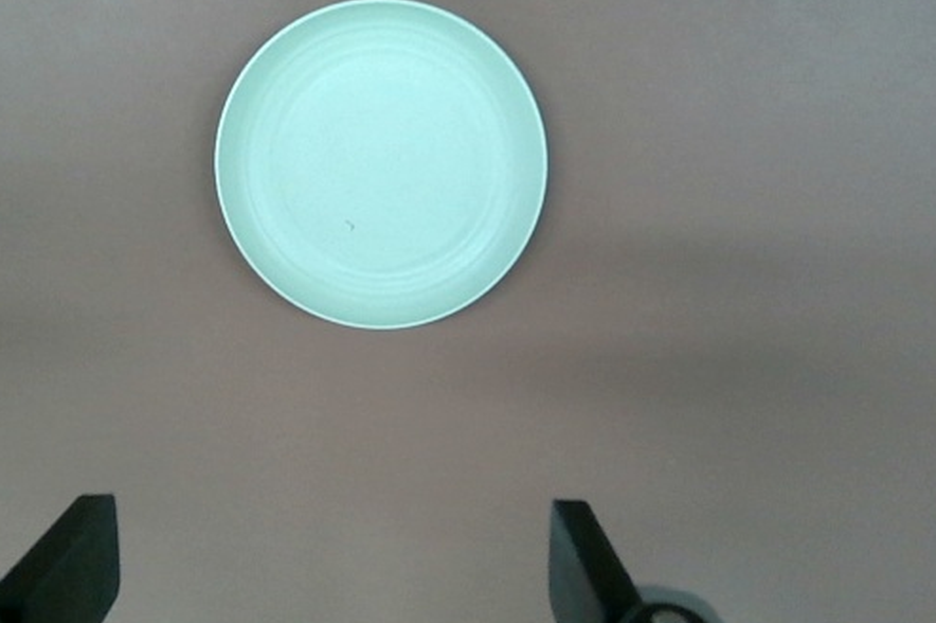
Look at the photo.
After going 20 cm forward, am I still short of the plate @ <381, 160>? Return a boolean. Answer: True
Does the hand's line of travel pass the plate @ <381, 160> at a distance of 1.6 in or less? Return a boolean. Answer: False
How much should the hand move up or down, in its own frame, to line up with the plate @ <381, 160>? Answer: 8.1 cm up
